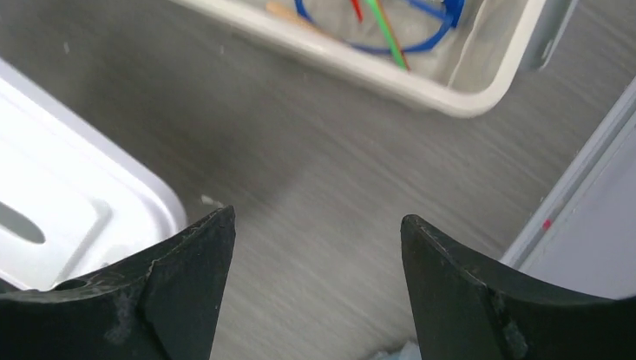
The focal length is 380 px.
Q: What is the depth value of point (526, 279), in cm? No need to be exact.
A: Depth: 8 centimeters.
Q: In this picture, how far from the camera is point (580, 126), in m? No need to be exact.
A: It's roughly 0.40 meters from the lens.
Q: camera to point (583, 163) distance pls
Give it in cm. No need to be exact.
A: Maybe 40 centimeters.
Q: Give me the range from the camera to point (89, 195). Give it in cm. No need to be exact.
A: Somewhere near 21 centimeters.
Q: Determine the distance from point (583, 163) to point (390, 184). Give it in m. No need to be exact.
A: My estimate is 0.21 meters.
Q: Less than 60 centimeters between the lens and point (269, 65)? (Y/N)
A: Y.
